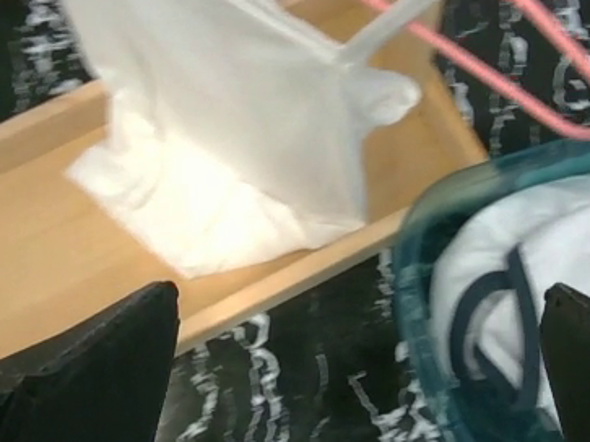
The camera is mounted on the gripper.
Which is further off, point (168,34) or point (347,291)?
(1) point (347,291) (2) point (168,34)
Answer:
(1)
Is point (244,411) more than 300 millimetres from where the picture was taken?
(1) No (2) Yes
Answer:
(2)
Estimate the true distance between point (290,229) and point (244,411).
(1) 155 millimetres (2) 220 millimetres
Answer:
(1)
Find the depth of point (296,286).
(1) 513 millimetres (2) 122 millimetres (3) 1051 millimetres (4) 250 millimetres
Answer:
(1)
